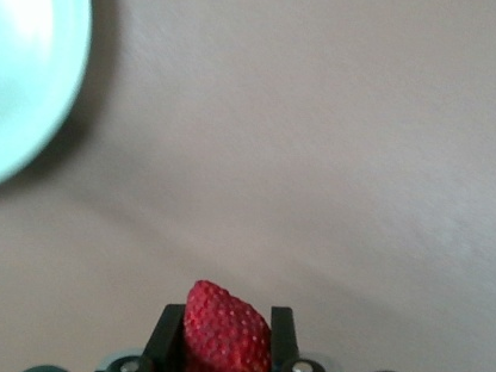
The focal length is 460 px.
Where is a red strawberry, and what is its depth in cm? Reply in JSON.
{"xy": [227, 336], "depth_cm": 13.3}
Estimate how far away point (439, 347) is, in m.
0.28
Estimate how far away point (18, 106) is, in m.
0.25
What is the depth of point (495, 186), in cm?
26.3
